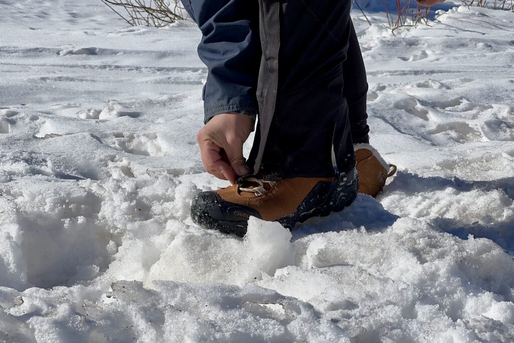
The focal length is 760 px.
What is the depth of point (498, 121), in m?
1.880
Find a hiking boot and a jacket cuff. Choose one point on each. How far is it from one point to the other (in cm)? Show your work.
Hiking boot: at (272, 201), depth: about 136.2 cm
Jacket cuff: at (229, 108), depth: about 127.3 cm
Gap across the image: about 17.7 cm
Depth gap = 136.2 - 127.3 = 8.9 cm
Straight-line distance = sqrt(gap across the image^2 + depth gap^2) = sqrt(17.7^2 + 8.9^2) = 19.8 cm
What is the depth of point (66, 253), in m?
1.294
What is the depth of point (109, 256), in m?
1.301
